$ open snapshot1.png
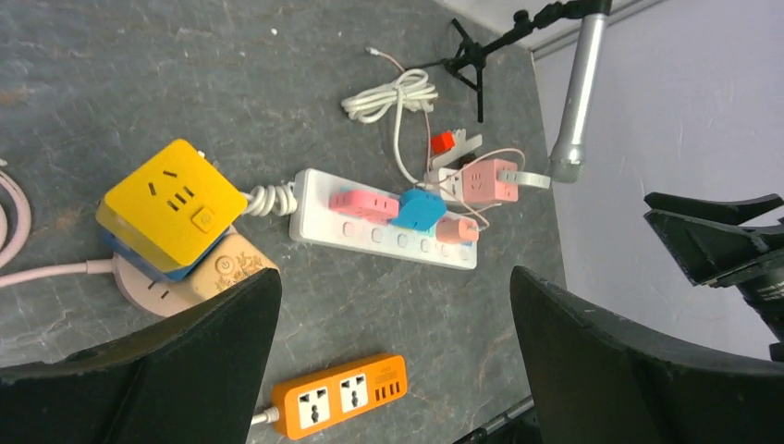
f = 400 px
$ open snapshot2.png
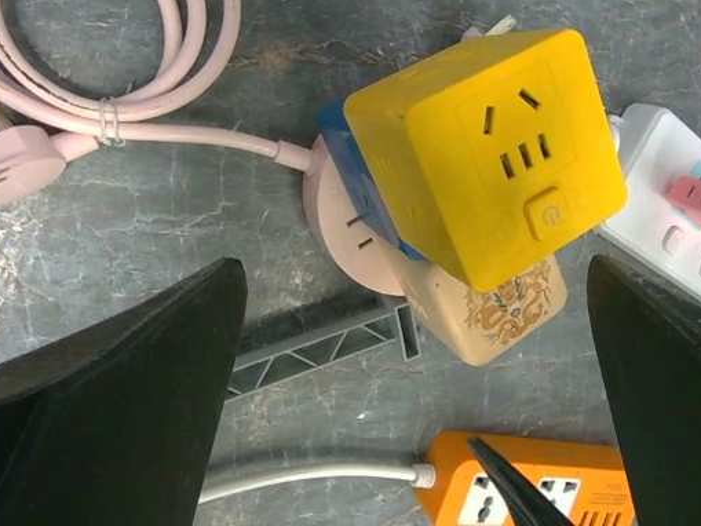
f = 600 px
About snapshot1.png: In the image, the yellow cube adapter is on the left.
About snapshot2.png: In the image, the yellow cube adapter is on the right.
